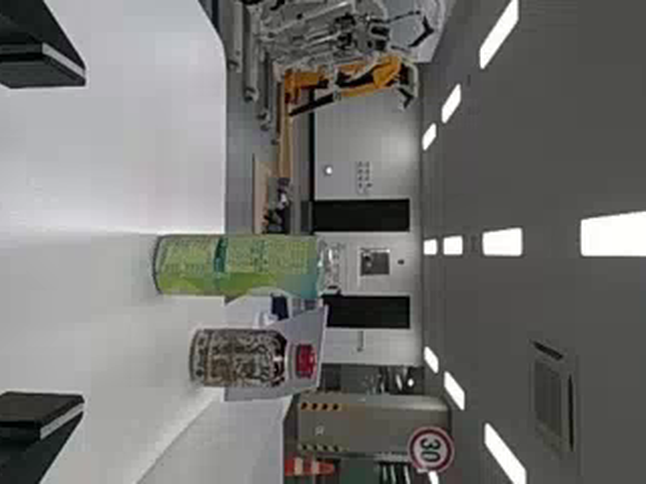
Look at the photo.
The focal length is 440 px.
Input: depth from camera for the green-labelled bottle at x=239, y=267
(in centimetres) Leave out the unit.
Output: 37.0
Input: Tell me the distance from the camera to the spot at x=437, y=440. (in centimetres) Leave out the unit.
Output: 457.5
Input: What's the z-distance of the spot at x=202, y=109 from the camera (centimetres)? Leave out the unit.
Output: 52.4
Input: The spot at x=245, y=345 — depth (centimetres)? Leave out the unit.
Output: 47.3
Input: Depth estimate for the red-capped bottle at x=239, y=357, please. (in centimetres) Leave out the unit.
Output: 46.7
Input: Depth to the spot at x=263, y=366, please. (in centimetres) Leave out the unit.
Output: 46.6
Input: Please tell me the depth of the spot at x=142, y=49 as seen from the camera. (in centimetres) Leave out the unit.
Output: 35.9
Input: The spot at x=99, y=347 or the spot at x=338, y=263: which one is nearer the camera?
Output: spot at x=99, y=347
